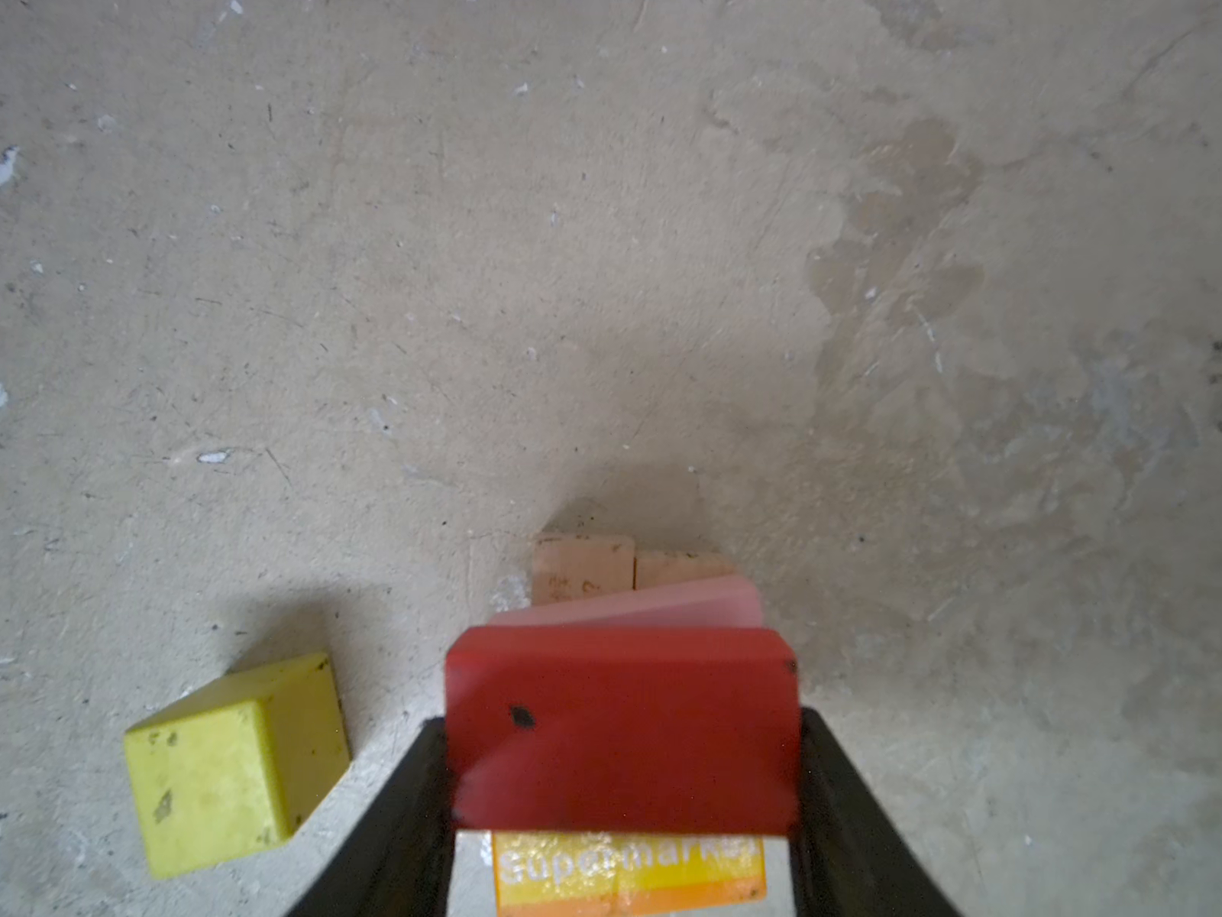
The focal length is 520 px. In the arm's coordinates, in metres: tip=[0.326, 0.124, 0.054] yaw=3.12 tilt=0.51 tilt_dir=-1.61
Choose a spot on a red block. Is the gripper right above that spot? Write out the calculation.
Red block: pixel (621, 715)
Going straight down, the gripper lands at: (601, 751)
Gap right in the image ≈ 0.004 m
Gap up in the image ≈ 0.009 m
Image right, in the arm's axes = (cos(yaw), sin(yaw)) = (cos(3.12), sin(3.12)) = (-1.000, 0.022)
Image up, in the arm's axes = (-sin(yaw), cos(yaw)) = (-0.022, -1.000)
Move = gap right × image right + gap up × image up = 0.004 × (-1.000, 0.022) + 0.009 × (-0.022, -1.000) = (-0.004, -0.009) m
Goal = tip + move = (0.326, 0.124) + (-0.004, -0.009) = (0.322, 0.115) m
Distance to move = √((-0.004)² + (-0.009)²) = 0.010 m
Lined up (within 0.02 m)? 0.010 < 0.02, so yes
